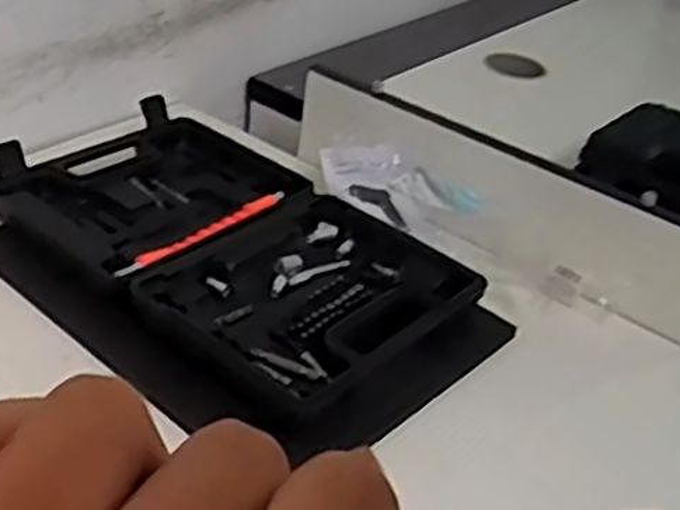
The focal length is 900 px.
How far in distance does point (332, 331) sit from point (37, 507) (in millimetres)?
471

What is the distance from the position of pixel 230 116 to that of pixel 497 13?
687mm

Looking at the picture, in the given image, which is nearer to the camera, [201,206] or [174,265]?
[174,265]

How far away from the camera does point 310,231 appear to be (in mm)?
721

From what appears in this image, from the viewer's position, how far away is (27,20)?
75.5 centimetres

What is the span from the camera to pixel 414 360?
60.1 cm

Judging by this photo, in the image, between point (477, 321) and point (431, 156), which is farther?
point (431, 156)

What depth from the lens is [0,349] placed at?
609 mm

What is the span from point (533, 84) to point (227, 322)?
2.229 ft

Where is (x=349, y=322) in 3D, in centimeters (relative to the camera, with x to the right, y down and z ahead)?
(0.7, 4.6, 60.1)

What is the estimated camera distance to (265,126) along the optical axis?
3.246 ft

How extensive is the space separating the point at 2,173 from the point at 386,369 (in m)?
0.34

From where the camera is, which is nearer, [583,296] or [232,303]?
[232,303]

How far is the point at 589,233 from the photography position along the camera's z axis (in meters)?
0.70

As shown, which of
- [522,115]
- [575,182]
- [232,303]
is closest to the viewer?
[232,303]

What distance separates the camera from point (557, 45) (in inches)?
45.03

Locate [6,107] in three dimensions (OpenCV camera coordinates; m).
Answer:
(-0.290, -0.129, 0.780)

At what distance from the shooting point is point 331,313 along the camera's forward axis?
23.91 inches

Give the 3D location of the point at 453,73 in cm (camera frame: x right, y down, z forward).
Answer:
(14.9, -23.9, 117.7)

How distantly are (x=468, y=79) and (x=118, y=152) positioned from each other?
0.55 m

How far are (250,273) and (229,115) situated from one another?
395 millimetres

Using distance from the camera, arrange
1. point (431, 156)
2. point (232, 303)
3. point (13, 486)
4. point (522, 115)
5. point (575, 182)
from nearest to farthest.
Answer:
point (13, 486) < point (232, 303) < point (575, 182) < point (431, 156) < point (522, 115)

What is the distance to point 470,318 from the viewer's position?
26.49 inches
